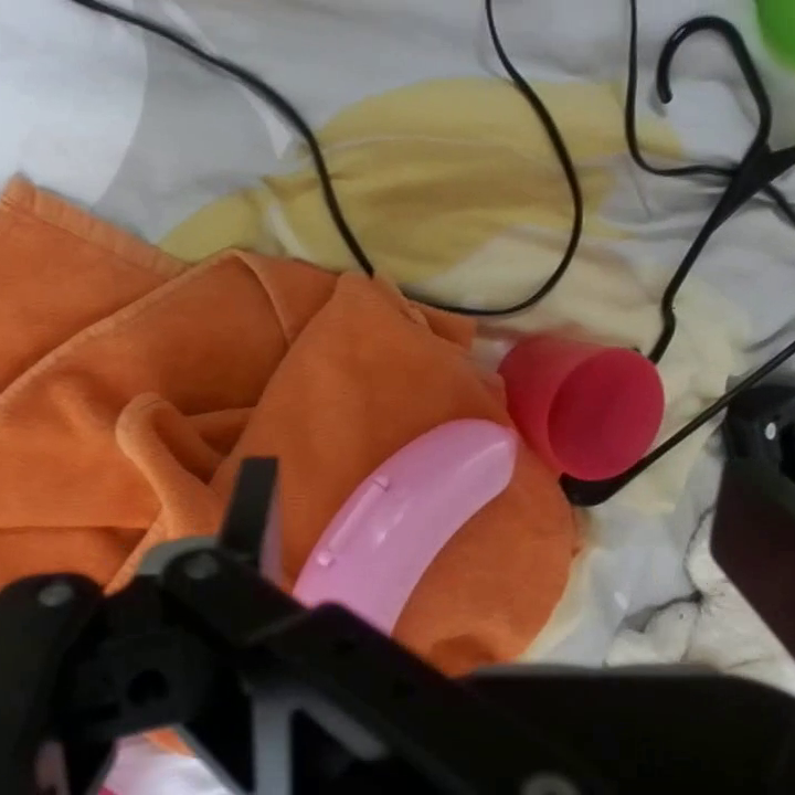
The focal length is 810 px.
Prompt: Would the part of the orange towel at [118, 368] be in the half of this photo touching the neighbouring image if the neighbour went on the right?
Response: no

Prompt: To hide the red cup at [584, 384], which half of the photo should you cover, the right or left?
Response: right

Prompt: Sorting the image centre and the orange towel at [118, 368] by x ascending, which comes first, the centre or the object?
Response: the object

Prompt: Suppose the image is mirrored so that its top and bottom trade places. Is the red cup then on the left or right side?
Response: right

